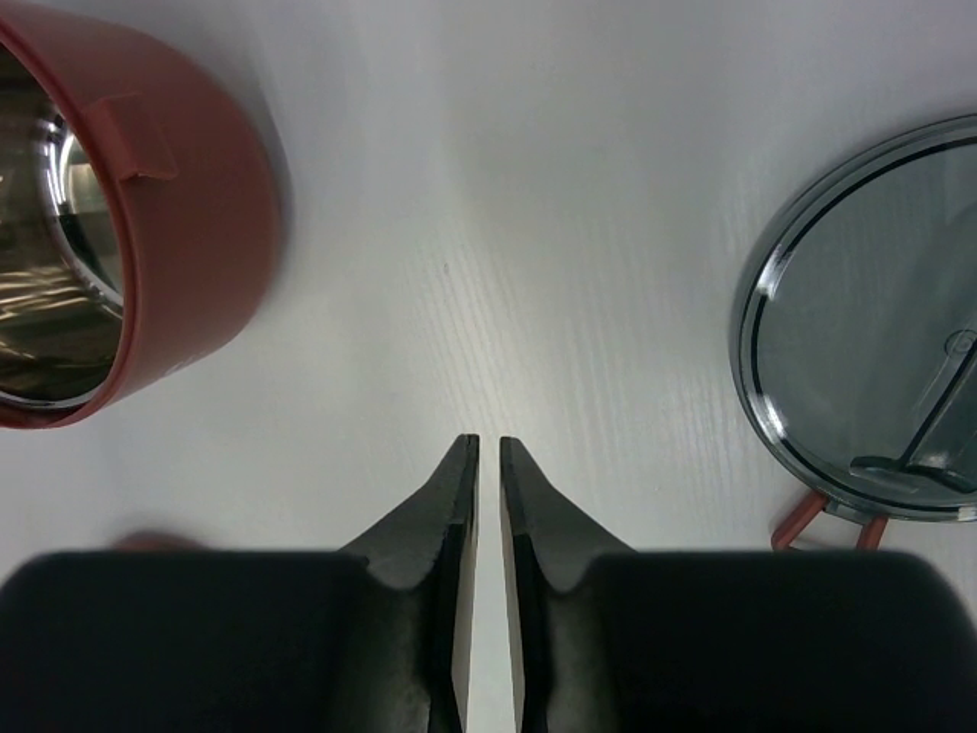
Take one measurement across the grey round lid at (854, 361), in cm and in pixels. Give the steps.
Physical size ≈ 12.9 cm
Edges: (854, 158), (854, 507)
Size in the image = 507 − 158 = 349 px
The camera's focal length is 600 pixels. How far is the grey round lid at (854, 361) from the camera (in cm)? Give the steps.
Distance from the camera = focal length × physical size ÷ size in the image = 600 × 12.9 ÷ 349 = 22.2 cm
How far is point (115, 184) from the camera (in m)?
0.171
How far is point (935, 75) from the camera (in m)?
0.187
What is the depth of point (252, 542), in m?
0.341
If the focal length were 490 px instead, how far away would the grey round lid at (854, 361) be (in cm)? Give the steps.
Distance from the camera = focal length × physical size ÷ size in the image = 490 × 12.9 ÷ 349 = 18.1 cm
